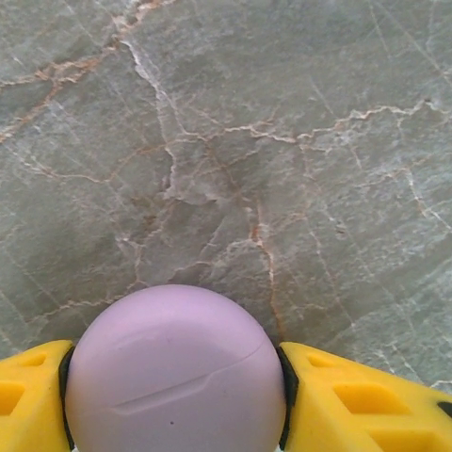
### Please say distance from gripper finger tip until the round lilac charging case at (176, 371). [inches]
0.8

